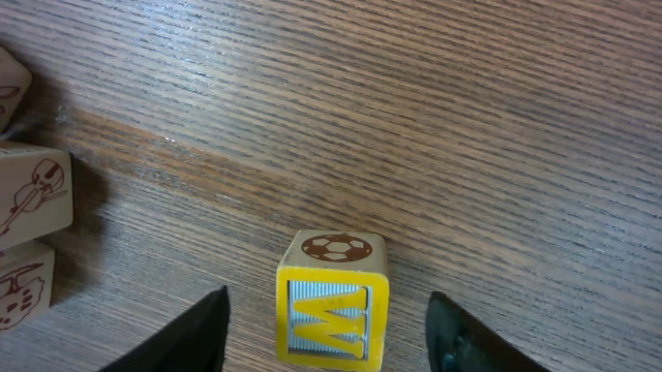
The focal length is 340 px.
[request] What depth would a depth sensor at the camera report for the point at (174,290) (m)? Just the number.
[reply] 0.13
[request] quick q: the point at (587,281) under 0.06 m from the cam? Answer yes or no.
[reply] no
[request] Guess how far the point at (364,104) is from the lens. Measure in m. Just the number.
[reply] 0.11
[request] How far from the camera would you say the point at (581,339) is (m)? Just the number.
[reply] 0.11
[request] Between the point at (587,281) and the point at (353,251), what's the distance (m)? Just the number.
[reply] 0.08
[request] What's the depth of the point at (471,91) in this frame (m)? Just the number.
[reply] 0.10
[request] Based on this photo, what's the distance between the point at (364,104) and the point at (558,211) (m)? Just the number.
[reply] 0.07
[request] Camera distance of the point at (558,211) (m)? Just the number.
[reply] 0.11
